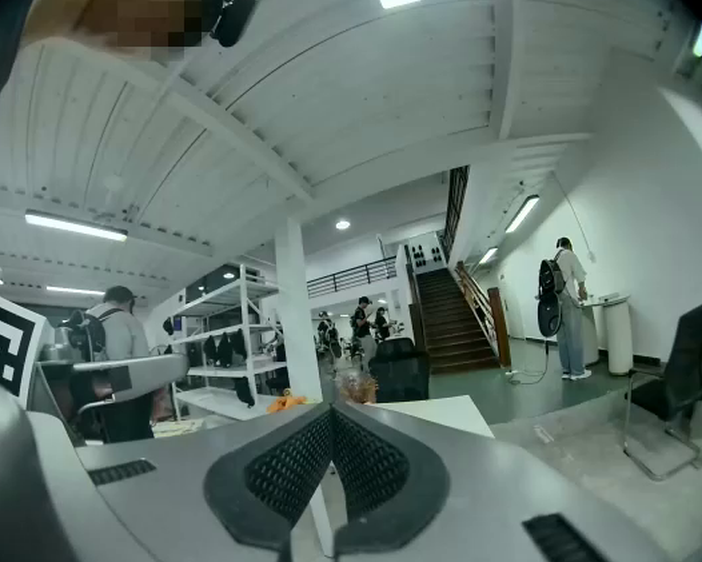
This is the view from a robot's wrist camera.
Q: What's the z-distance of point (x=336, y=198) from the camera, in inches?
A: Point (x=336, y=198) sits about 82.5 inches away.
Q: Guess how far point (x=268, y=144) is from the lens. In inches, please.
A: About 59.8 inches from the camera.
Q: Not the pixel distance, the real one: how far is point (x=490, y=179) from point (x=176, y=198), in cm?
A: approx 373.7 centimeters
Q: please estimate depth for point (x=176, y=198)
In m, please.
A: Close to 1.713 meters.
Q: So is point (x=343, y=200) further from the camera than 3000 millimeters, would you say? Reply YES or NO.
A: NO
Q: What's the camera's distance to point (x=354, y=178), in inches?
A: Close to 79.1 inches.
